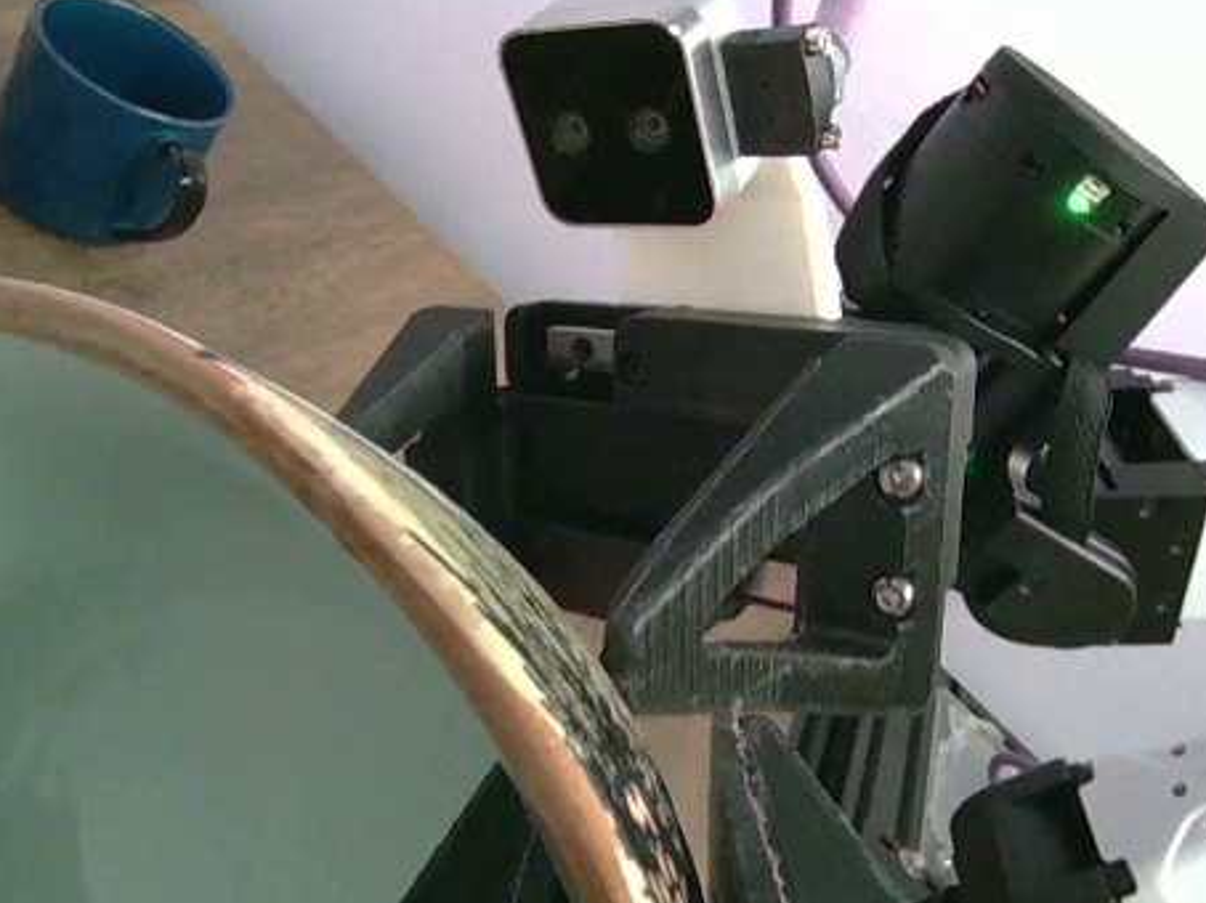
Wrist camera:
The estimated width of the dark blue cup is 87 mm.
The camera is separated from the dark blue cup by 438 mm.
